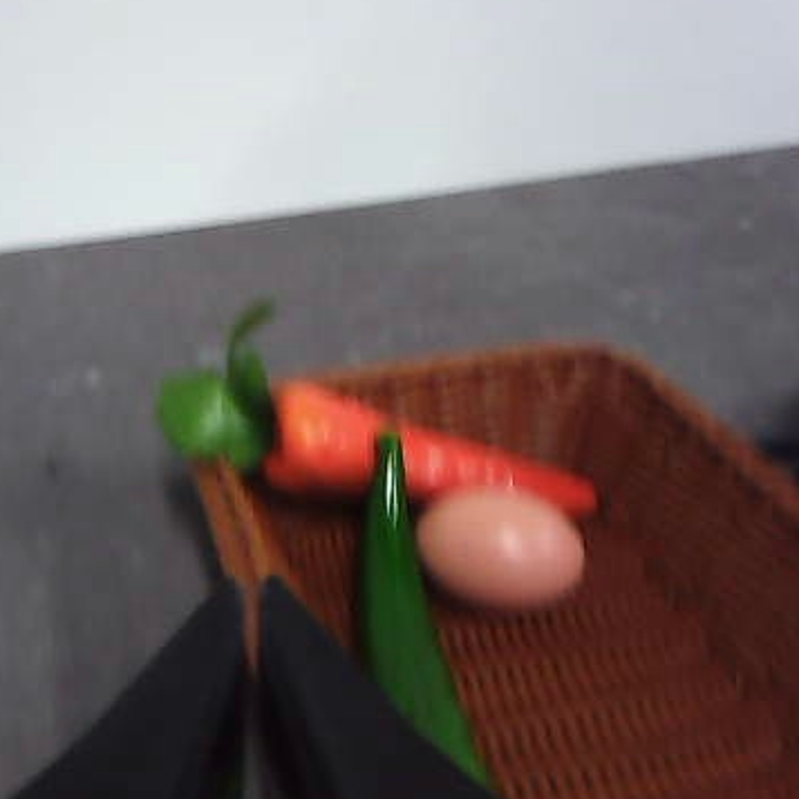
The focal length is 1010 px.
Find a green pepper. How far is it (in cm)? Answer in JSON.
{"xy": [408, 616], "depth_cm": 33.7}
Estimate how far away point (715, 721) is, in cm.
32.8
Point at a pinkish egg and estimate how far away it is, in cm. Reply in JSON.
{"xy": [502, 544], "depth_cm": 35.5}
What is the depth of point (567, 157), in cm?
80.4
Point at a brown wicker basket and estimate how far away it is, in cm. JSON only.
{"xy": [638, 721], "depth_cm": 33.0}
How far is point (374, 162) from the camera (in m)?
0.77
